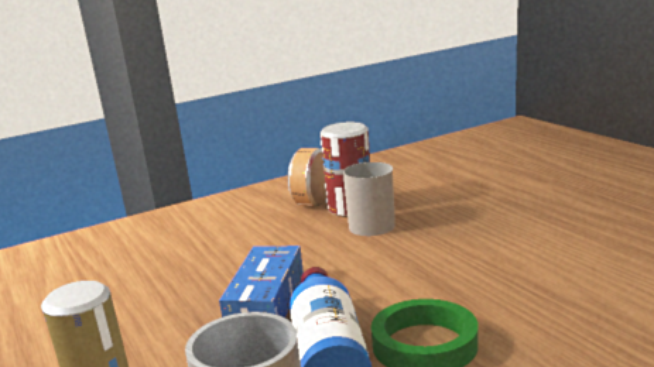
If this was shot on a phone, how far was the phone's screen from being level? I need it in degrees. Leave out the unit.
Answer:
71
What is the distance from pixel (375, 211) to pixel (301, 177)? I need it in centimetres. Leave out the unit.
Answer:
14.0
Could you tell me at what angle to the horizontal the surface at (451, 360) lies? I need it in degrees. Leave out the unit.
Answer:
90
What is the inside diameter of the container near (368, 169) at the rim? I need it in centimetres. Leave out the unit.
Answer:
6.3
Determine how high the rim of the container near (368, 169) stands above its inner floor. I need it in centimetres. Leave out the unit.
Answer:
7.8
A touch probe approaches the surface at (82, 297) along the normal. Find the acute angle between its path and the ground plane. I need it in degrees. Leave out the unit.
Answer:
88
